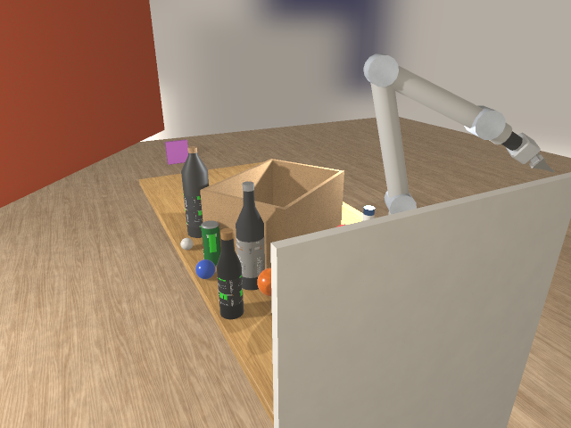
1. Where along the depth axis is the ball at (205, 269), counting from the camera? A rough figure will do. Tell me briefly.
Estimated at 116 cm.
2. Which of the two, the bottle at (229, 278) or the can at (211, 241), is further from the camera? Tell me briefly.
Farther: the can
3. What distance separates pixel (359, 301) from the camera? A rough figure will do. Tell me briefly.
Looks like 69 cm.
4. the camera and pixel (482, 135) more than 60 cm apart?
Yes
5. Range to pixel (259, 267)? A rough figure will do. Tell me briefly.
Depth: 112 cm.
